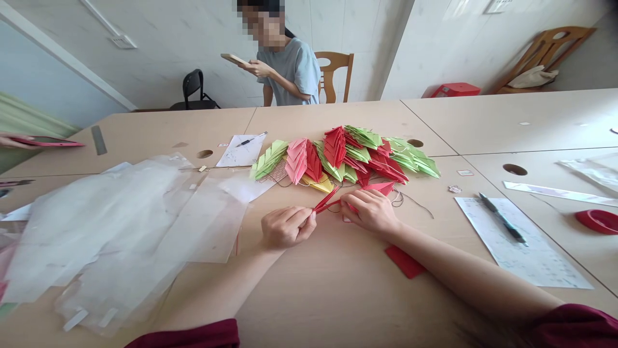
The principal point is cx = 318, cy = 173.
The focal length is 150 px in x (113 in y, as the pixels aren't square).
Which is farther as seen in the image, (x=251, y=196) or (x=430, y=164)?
(x=430, y=164)

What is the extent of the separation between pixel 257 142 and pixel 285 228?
1.448ft

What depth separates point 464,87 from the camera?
1469 millimetres

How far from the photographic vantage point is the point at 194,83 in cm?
129.5

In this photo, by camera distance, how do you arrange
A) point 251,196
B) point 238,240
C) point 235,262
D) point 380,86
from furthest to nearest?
point 380,86 → point 251,196 → point 238,240 → point 235,262

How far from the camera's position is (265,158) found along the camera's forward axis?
1.499ft

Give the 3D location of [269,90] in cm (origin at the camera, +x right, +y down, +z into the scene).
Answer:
(-33.3, -75.1, 103.6)

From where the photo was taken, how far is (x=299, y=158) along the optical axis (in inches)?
16.17

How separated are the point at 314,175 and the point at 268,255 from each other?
0.229 m

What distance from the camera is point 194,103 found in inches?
61.59

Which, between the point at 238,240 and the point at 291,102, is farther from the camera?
the point at 291,102

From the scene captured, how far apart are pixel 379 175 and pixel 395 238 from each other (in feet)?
0.694

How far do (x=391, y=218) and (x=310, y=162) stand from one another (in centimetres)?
25.8

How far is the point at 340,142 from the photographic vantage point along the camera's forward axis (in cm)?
40.0

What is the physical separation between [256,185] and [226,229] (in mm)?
142

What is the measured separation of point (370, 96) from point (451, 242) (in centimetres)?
186.8

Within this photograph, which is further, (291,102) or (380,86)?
(380,86)

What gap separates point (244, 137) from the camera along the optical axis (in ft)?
1.862

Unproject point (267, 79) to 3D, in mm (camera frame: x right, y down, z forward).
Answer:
(-312, -767, 931)

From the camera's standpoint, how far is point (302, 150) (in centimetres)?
43.5

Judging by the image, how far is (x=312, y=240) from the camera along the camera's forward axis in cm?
30.6

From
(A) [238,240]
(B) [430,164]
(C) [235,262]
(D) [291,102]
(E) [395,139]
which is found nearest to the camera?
(C) [235,262]

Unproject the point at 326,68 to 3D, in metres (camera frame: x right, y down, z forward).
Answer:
(0.049, -0.890, 0.975)
